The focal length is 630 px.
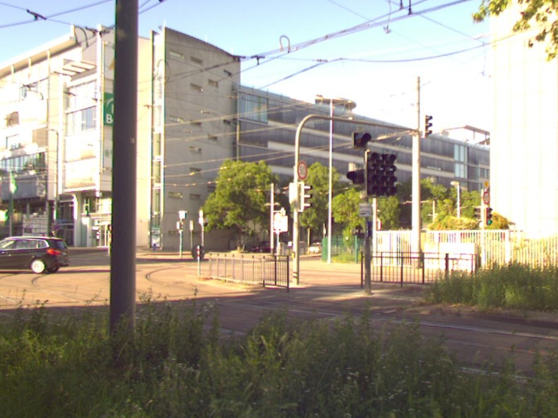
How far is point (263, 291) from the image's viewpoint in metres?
17.7

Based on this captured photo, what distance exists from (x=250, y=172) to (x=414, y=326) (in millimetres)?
63227

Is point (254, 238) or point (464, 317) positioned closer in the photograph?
point (464, 317)

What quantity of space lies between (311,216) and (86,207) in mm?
29144

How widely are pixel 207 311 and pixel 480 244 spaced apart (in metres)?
21.1

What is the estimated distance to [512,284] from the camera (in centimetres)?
1274

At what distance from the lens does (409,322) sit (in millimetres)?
11263

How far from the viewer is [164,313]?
12.8 metres

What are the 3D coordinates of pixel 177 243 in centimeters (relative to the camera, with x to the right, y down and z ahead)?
(-1178, 388, 7333)

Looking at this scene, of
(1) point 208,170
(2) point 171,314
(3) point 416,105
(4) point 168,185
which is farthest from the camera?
(1) point 208,170

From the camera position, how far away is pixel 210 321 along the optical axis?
11.5m

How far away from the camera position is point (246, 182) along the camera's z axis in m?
72.4

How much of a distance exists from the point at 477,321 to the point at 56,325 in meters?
7.46

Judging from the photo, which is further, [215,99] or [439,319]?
[215,99]

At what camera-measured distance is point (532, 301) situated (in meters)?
12.2

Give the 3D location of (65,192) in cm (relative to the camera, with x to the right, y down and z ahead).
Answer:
(-2608, -191, 7816)

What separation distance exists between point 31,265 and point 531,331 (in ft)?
77.1

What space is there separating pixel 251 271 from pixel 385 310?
667cm

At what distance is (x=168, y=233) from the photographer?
72562 millimetres

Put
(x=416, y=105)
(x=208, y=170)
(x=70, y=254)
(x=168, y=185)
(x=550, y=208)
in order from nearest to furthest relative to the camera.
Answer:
(x=70, y=254), (x=416, y=105), (x=550, y=208), (x=168, y=185), (x=208, y=170)

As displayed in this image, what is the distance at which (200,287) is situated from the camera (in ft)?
16.3

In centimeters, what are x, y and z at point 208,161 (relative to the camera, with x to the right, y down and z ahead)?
(-867, -559, 7817)
